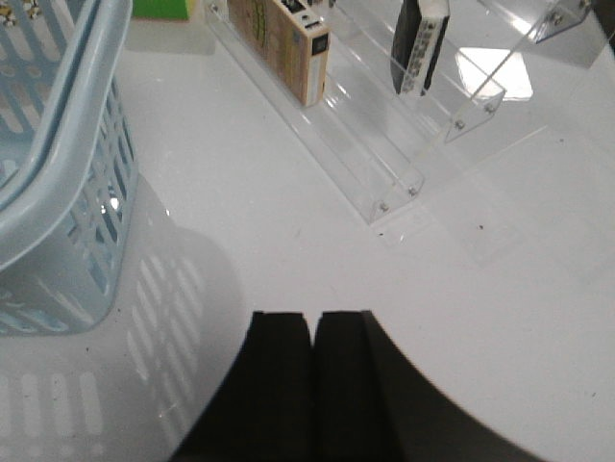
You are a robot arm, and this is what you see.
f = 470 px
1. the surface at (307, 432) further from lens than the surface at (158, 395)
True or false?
False.
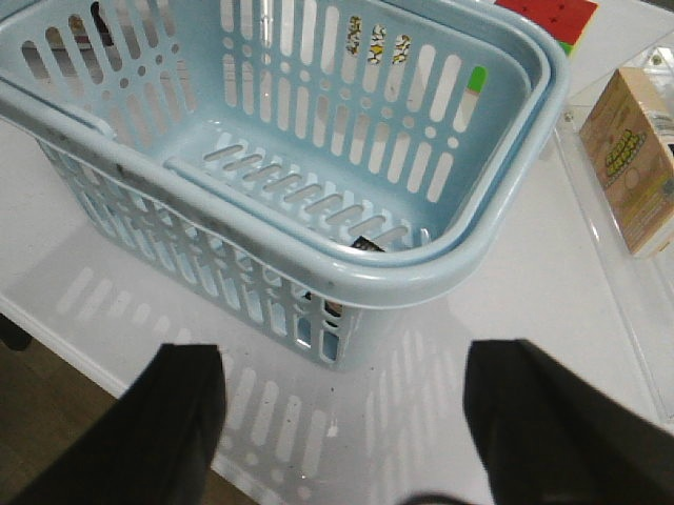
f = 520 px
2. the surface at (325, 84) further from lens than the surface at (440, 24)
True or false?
True.
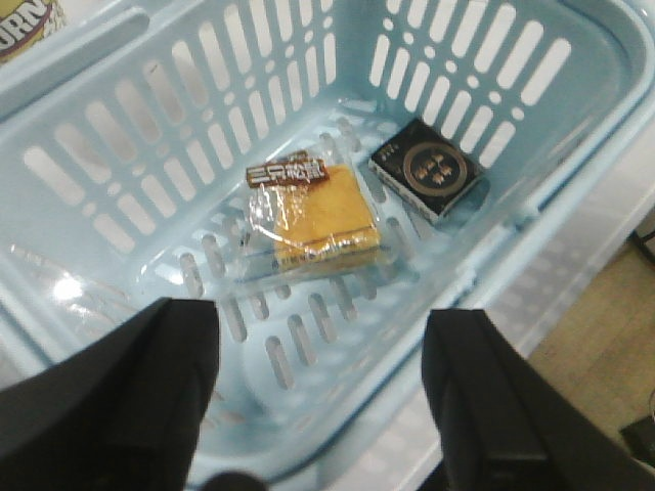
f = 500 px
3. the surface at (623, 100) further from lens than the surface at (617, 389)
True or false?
False.
